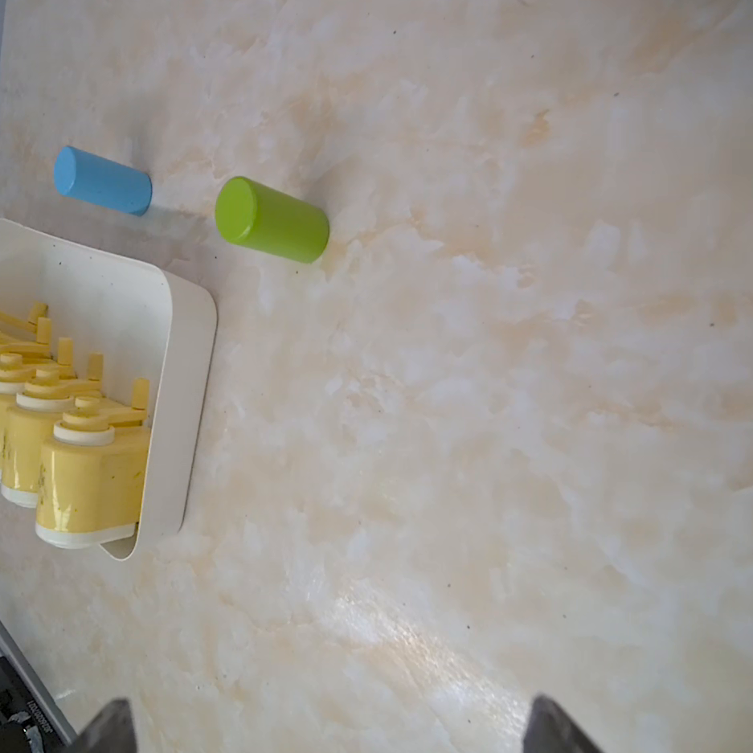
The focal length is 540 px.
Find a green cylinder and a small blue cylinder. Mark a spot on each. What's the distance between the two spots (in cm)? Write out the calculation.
Green cylinder: pixel (268, 221), depth: about 26.0 cm
Small blue cylinder: pixel (97, 181), depth: about 35.9 cm
Gap in the image plane: about 13.9 cm
Depth gap = 35.9 - 26.0 = 9.9 cm
Total distance = sqrt(gap in the image plane^2 + depth gap^2) = sqrt(13.9^2 + 9.9^2) = 17.1 cm
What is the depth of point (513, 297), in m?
0.237
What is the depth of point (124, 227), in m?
0.413
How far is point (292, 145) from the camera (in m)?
0.310
